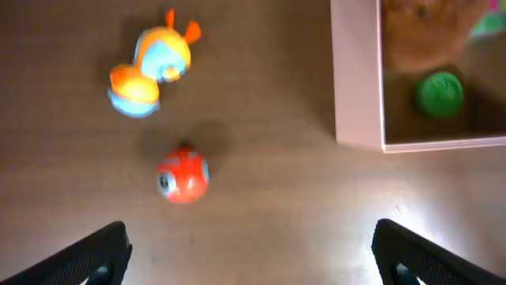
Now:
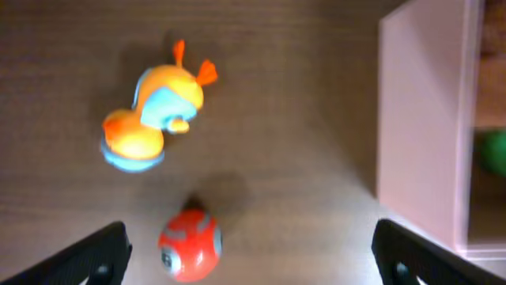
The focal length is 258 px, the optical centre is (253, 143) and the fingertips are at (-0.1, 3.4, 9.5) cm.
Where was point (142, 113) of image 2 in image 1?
[142, 64]
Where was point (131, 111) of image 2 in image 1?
[133, 64]
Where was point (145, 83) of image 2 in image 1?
[143, 40]
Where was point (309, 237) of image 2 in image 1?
[283, 173]
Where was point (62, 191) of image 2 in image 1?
[73, 140]
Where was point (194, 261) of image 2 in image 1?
[187, 184]
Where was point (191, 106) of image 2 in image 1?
[181, 57]
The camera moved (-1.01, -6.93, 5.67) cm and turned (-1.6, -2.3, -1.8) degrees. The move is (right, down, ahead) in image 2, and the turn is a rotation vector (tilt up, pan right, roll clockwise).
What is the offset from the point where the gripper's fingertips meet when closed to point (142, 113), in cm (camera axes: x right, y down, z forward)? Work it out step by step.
In image 1: (142, 64)
Lens distortion: small
With the camera's turn undone = (142, 64) rotated by (1.6, 2.3, 1.8) degrees = (156, 54)
Shift in y = 54 - 113 = -59 px
Pixels from centre = 54 - 143 = -89 px
Depth = (focal length · move down - pixels from centre · move ahead) / shift = (258 · (-6.93) - (-89) · 5.67) / (-59) = (-1787.94 - (-504.63)) / (-59) = -1283.31 / (-59) = 21.8 cm
Right of the camera = (x - centre x) · depth / focal length = (142 - 253) · 21.8 / 258 = -9.4 cm
Down from the camera = (y - centre y) · depth / focal length = (113 - 143) · 21.8 / 258 = -2.5 cm
From the fingertips = (right, down, depth) - fingertips = (-9.4, -2.5, 21.8) - (-0.1, 3.4, 9.5) = (-9.3, -5.9, 12.3) cm
Between the fingers? no
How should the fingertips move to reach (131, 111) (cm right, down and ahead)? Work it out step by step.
In image 1: (133, 64)
Lens distortion: small
With the camera's turn undone = (133, 64) rotated by (1.6, 2.3, 1.8) degrees = (147, 54)
Shift in y = 54 - 111 = -57 px
Pixels from centre = 54 - 143 = -89 px
Depth = (focal length · move down - pixels from centre · move ahead) / shift = (258 · (-6.93) - (-89) · 5.67) / (-57) = (-1787.94 - (-504.63)) / (-57) = -1283.31 / (-57) = 22.5 cm
Right of the camera = (x - centre x) · depth / focal length = (131 - 253) · 22.5 / 258 = -10.6 cm
Down from the camera = (y - centre y) · depth / focal length = (111 - 143) · 22.5 / 258 = -2.8 cm
From the fingertips = (right, down, depth) - fingertips = (-10.6, -2.8, 22.5) - (-0.1, 3.4, 9.5) = (-10.5, -6.2, 13.0) cm
Between the fingers? no
